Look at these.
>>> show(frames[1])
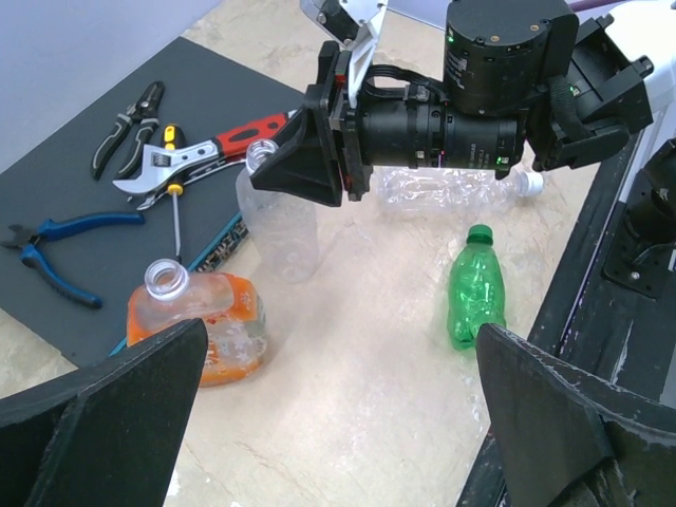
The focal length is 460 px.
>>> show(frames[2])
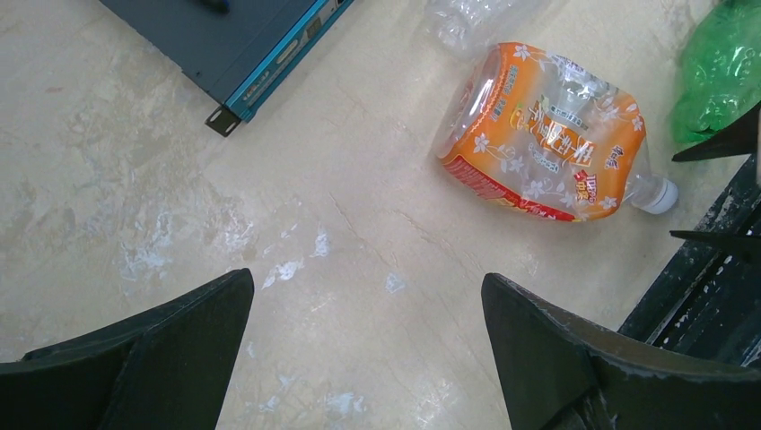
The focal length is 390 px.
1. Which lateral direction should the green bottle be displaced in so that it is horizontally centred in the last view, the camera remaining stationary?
left
